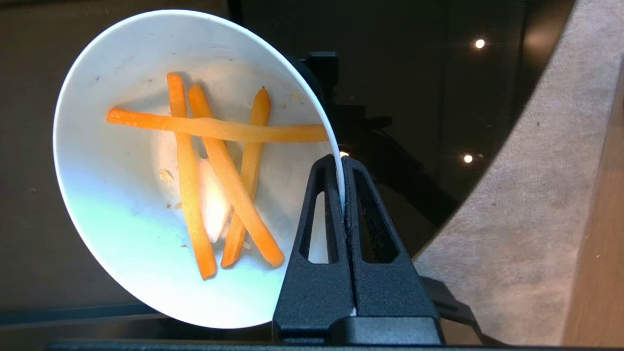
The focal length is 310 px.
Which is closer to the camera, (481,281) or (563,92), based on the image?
(563,92)

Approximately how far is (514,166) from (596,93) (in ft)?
0.658

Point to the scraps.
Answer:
(214, 128)

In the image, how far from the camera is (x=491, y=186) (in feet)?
2.255

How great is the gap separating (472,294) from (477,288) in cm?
2.1

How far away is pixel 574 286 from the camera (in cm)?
78.0

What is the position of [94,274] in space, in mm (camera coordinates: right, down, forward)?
(-186, 82, 264)

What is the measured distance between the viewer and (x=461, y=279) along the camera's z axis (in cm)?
77.6

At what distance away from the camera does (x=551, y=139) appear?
649mm

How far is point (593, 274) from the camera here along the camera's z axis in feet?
2.529

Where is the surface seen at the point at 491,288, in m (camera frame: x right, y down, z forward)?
(0.443, 0.278, 0.783)

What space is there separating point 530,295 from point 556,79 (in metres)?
0.525

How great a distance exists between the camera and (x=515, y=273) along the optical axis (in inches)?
30.22

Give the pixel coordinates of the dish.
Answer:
(121, 205)

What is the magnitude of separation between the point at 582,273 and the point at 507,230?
9.73 inches

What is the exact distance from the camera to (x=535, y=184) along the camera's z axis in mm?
682

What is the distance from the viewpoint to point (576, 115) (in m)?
0.632

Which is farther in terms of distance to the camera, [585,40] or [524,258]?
[524,258]
